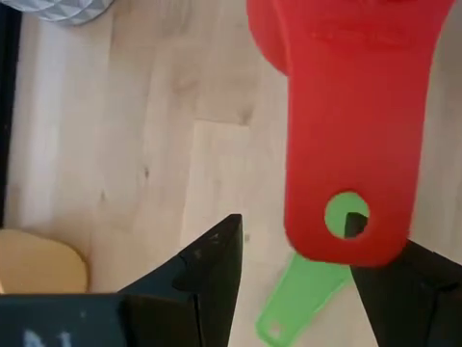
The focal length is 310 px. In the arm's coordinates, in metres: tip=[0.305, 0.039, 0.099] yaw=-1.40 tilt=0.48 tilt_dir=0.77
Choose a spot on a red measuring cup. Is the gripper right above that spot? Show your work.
Red measuring cup: pixel (350, 47)
Going straight down, the gripper lands at: (326, 210)
Gap right in the picture ≈ 0.022 m
Gap up in the picture ≈ 0.044 m
Picture right, in the arm's axes = (cos(yaw), sin(yaw)) = (cos(-1.40), sin(-1.40)) = (0.170, -0.985)
Picture up, in the arm's axes = (-sin(yaw), cos(yaw)) = (0.985, 0.170)
Move = gap right × picture right + gap up × picture up = 0.022 × (0.170, -0.985) + 0.044 × (0.985, 0.170) = (0.047, -0.014) m
Target = tip + move = (0.305, 0.039) + (0.047, -0.014) = (0.352, 0.025) m
Length of the move = √(0.047² + (-0.014)²) = 0.049 m
Lined up (within 0.02 m)? 0.049 ≥ 0.02, so no
